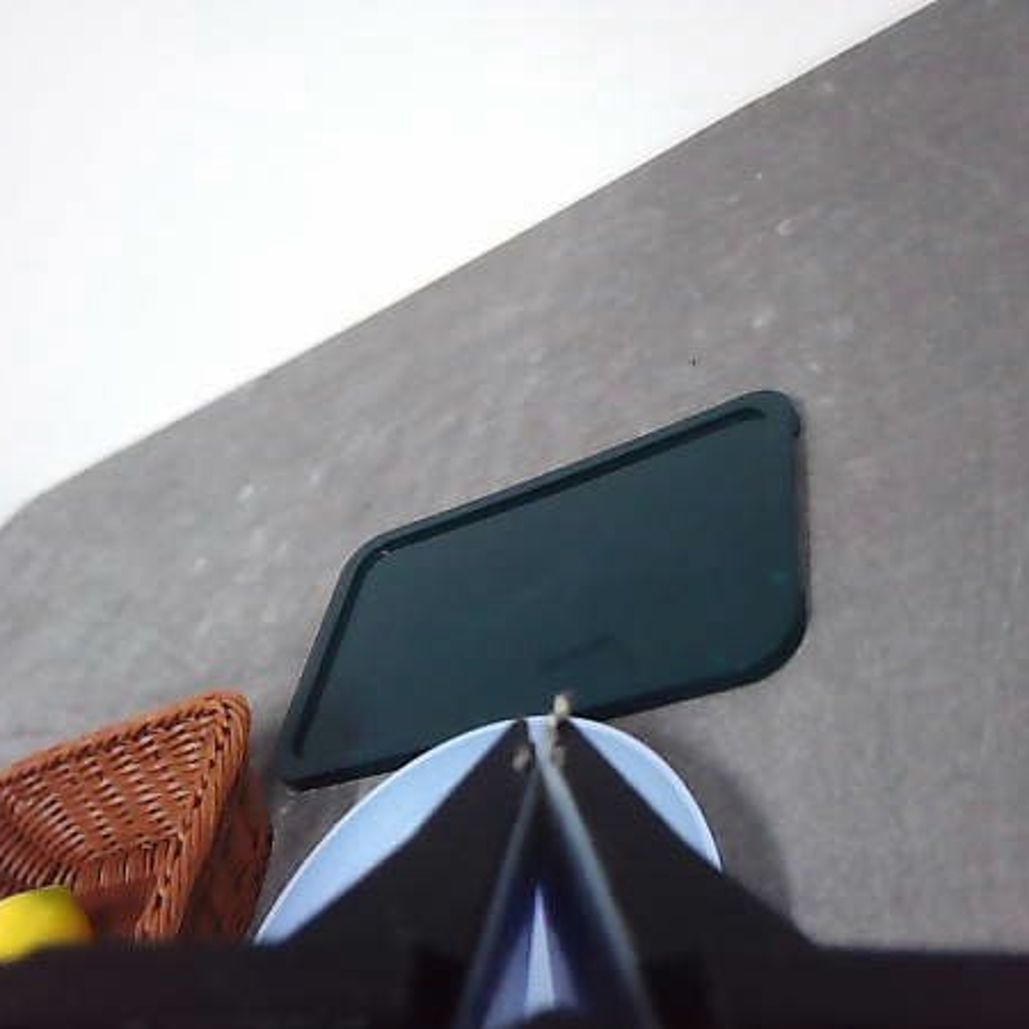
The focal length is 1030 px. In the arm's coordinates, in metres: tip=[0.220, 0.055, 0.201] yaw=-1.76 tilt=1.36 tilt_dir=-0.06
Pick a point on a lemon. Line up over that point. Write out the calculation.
Lemon: pixel (14, 927)
Spot straight below the gripper: below the picture
Error right in the picture ≈ -0.342 m
Error up in the picture ≈ 0.181 m
Picture right, in the arm's axes = (cos(yaw), sin(yaw)) = (cos(-1.76), sin(-1.76)) = (-0.188, -0.982)
Picture up, in the arm's axes = (-sin(yaw), cos(yaw)) = (0.982, -0.188)
Move = error right * picture right + error up * picture up = -0.342 * (-0.188, -0.982) + 0.181 * (0.982, -0.188) = (0.242, 0.302) m
Target = tip + move = (0.220, 0.055) + (0.242, 0.302) = (0.462, 0.357) m
Length of the move = sqrt(0.242^2 + 0.302^2) = 0.387 m
Lined up to begin with (within 0.02 m)? 0.387 >= 0.02, so no
